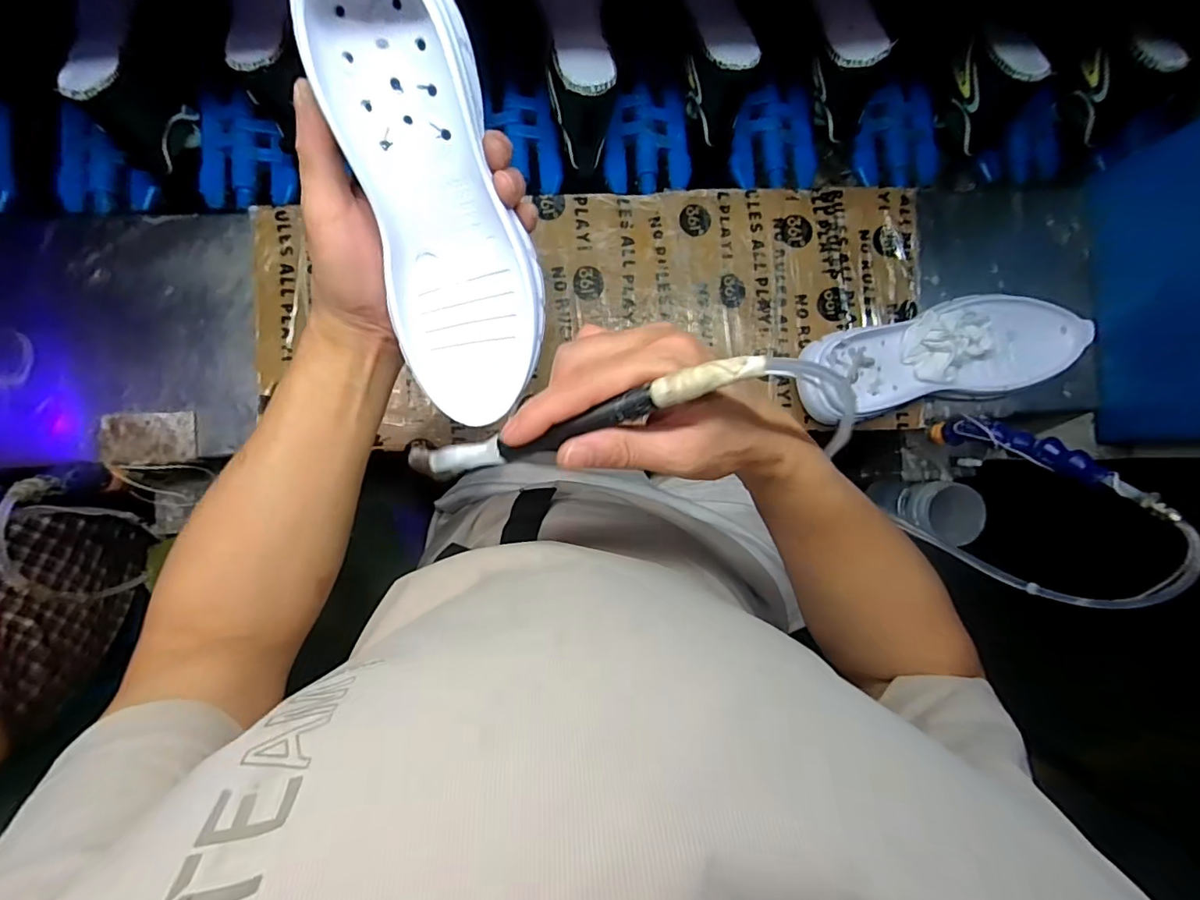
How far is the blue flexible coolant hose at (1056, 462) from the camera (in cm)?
44.3
